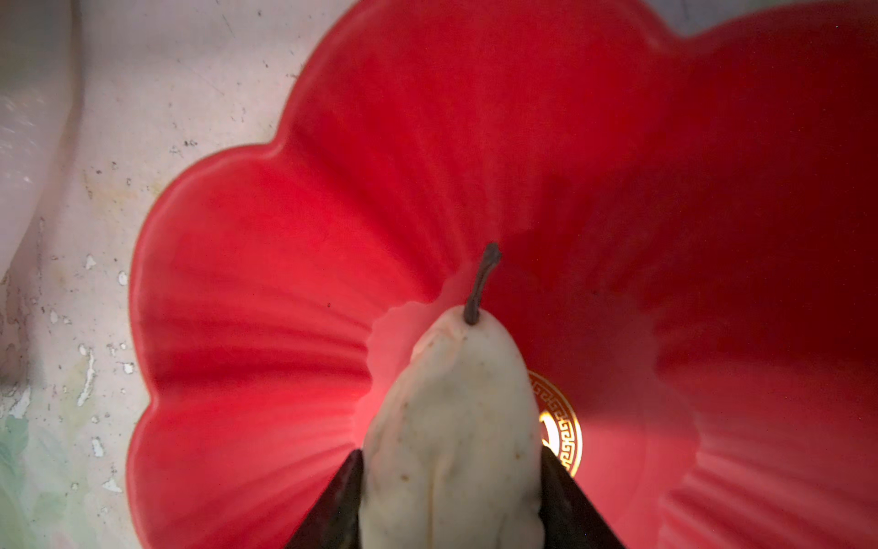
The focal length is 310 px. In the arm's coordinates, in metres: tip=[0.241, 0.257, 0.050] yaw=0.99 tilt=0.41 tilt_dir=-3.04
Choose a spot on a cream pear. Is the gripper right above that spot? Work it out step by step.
Cream pear: pixel (456, 417)
Spot straight below the gripper: (443, 464)
Offset right in the picture ≈ 0.007 m
Offset up in the picture ≈ 0.022 m
Picture right, in the arm's axes = (cos(yaw), sin(yaw)) = (cos(0.99), sin(0.99)) = (0.549, 0.836)
Picture up, in the arm's axes = (-sin(yaw), cos(yaw)) = (-0.836, 0.549)
Move = offset right * picture right + offset up * picture up = 0.007 * (0.549, 0.836) + 0.022 * (-0.836, 0.549) = (-0.015, 0.018) m
New position = tip + move = (0.241, 0.257) + (-0.015, 0.018) = (0.226, 0.275) m
Length of the move = sqrt((-0.015)^2 + 0.018^2) = 0.023 m
Lined up (within 0.02 m)? 0.023 >= 0.02, so no
